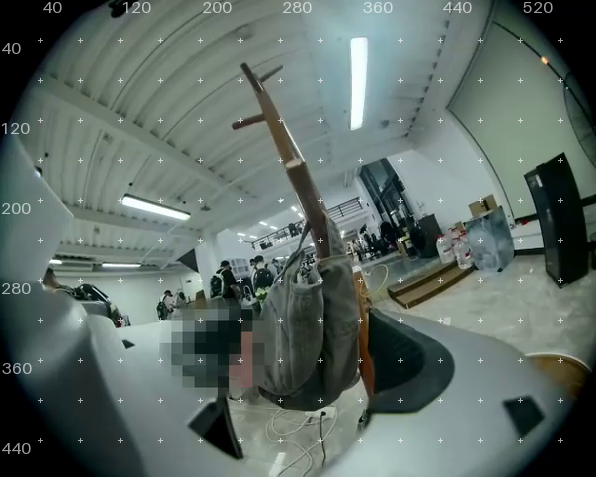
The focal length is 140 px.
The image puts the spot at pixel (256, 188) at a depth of 303 cm.
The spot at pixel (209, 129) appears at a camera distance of 137 cm.
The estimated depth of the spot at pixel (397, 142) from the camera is 267 cm.
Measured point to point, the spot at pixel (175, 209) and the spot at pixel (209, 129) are 153 cm apart.
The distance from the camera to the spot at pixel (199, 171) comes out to 177 cm.
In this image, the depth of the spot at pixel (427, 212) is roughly 316 cm.
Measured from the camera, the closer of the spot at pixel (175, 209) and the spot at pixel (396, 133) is the spot at pixel (175, 209).
